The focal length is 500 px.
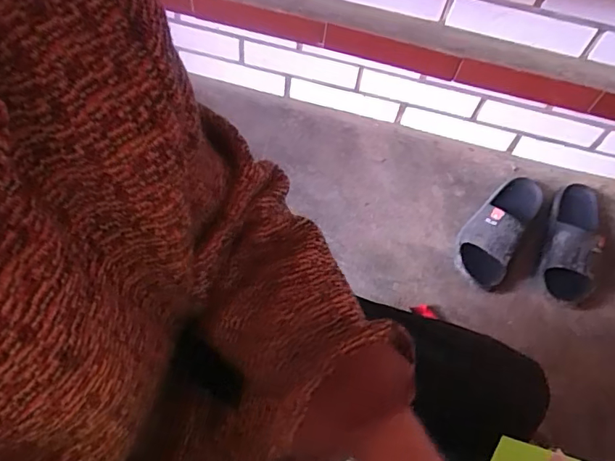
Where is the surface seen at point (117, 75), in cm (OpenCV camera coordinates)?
(-7.2, -5.8, 18.9)

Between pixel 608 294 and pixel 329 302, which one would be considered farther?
pixel 608 294

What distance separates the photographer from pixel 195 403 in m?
0.346

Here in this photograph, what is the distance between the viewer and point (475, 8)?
828 mm

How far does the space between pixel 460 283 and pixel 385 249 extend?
5.86 inches

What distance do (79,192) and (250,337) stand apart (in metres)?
0.136

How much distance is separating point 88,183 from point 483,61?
30.69 inches

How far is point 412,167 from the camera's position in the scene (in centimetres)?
102.8

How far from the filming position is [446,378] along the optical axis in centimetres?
42.7

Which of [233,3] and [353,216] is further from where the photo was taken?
[353,216]

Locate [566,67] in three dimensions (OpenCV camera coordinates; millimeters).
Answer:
(435, -275, 845)

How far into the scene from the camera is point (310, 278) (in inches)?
12.10

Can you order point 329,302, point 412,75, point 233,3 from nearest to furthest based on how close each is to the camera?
point 329,302 < point 233,3 < point 412,75

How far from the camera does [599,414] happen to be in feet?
2.863

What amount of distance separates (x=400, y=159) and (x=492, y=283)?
0.303 metres

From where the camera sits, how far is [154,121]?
20.2 centimetres

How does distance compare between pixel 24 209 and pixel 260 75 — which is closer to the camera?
pixel 24 209

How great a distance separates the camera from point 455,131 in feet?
3.481

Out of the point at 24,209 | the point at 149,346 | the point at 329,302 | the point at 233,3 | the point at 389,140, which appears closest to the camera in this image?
the point at 24,209

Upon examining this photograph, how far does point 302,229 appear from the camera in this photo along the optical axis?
1.093 ft

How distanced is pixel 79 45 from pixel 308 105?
0.925 m

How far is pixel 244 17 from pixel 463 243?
565 mm

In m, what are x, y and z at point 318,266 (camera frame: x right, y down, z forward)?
(0.007, 0.023, 0.320)
